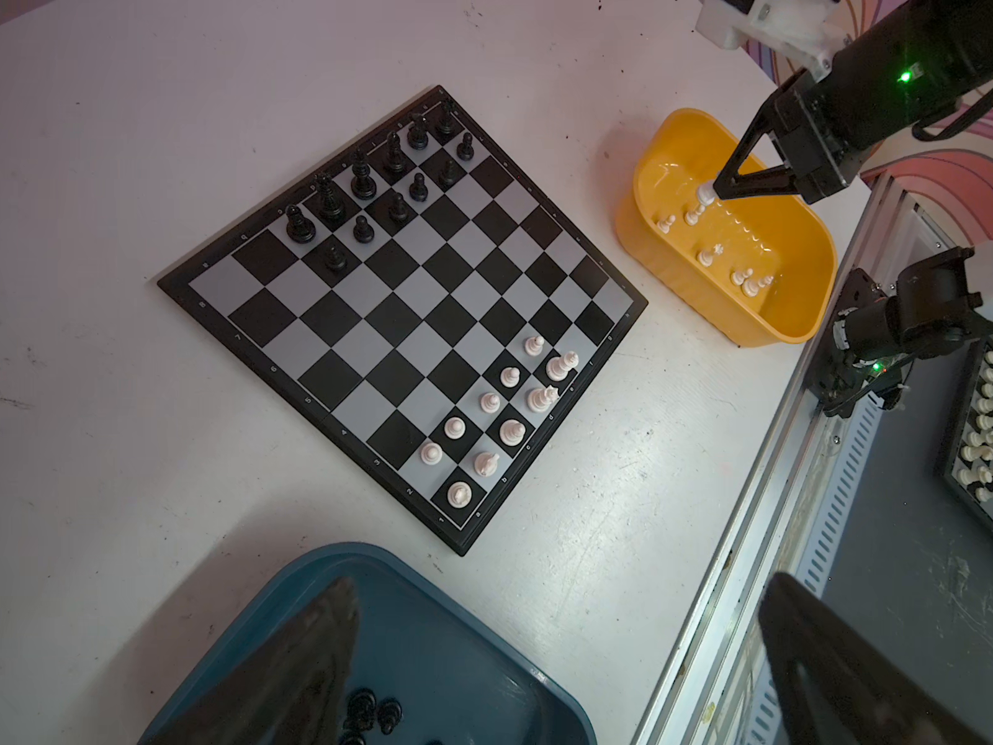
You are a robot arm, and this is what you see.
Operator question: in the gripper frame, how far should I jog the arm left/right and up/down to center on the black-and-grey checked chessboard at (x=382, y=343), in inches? 5.3 in to the left / 1.8 in down
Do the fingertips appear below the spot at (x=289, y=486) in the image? yes
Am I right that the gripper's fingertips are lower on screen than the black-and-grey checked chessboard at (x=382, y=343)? yes
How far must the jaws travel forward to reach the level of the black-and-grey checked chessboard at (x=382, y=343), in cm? around 24.4 cm
